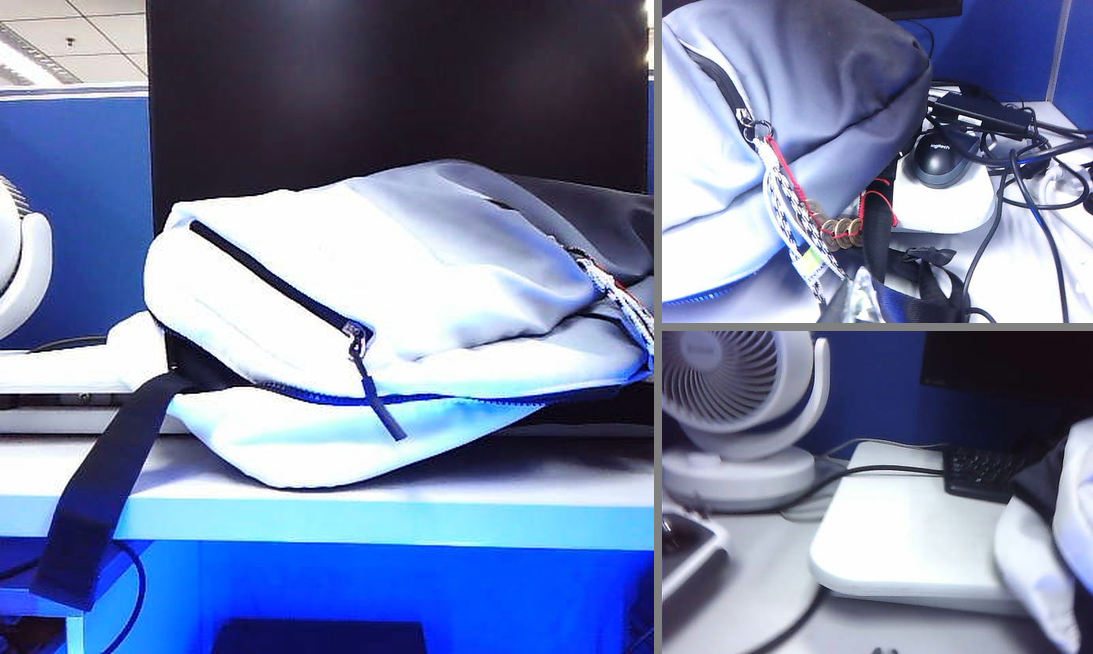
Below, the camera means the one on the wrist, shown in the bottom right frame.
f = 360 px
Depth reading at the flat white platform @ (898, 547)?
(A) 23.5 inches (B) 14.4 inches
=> B
